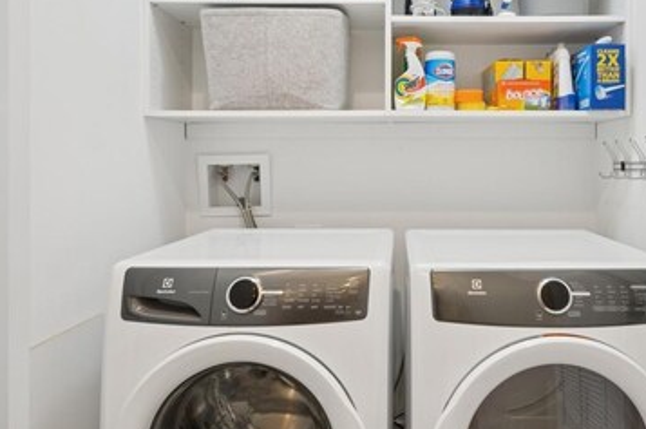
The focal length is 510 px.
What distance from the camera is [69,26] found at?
1.17 meters

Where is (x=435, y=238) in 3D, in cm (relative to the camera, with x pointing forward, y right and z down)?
(148, 34, 7)

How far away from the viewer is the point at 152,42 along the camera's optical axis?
1552 mm

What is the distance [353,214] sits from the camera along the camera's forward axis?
178 centimetres

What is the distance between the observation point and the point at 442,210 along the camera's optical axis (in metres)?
1.74

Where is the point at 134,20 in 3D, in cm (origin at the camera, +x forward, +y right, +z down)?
(150, -52, -55)

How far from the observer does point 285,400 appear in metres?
1.20

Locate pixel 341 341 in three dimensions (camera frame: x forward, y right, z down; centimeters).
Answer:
(106, 4, 25)

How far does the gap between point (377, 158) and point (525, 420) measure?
3.18 feet

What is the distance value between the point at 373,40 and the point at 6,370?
135 cm

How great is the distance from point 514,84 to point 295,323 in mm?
934

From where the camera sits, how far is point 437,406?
103 cm

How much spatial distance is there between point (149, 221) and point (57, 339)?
0.48 m

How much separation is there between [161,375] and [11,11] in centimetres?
70

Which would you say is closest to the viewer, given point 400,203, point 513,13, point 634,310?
point 634,310

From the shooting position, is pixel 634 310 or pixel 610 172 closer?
pixel 634 310

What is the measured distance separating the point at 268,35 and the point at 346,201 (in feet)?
2.03

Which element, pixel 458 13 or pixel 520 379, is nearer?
pixel 520 379

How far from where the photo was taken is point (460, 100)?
1.48 m

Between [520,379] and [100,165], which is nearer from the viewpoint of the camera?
[520,379]

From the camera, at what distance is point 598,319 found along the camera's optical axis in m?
0.97

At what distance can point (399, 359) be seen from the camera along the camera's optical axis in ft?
5.36

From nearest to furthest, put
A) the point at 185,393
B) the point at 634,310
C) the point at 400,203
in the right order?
1. the point at 634,310
2. the point at 185,393
3. the point at 400,203
